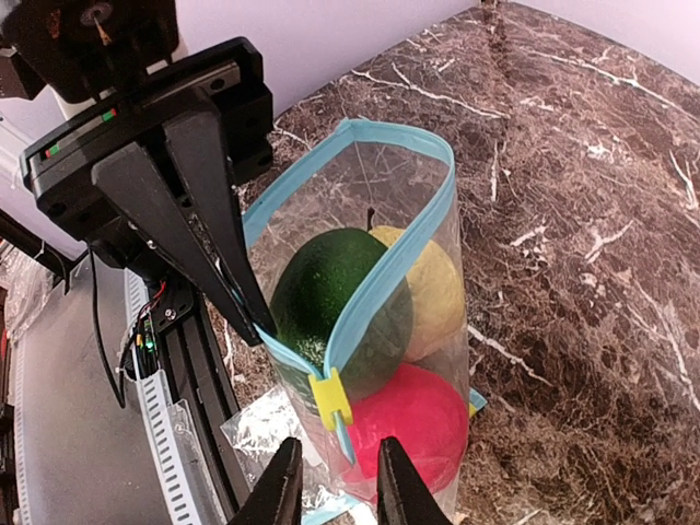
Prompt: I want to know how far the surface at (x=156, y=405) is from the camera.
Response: 370 millimetres

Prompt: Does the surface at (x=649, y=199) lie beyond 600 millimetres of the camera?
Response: no

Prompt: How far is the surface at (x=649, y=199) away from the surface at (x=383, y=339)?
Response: 331 millimetres

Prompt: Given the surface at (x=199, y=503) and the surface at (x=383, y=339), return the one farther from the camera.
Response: the surface at (x=199, y=503)

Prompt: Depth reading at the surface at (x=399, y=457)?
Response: 79 millimetres

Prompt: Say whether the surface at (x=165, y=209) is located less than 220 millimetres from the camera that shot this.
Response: yes

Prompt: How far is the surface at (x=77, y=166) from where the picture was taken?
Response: 100 millimetres

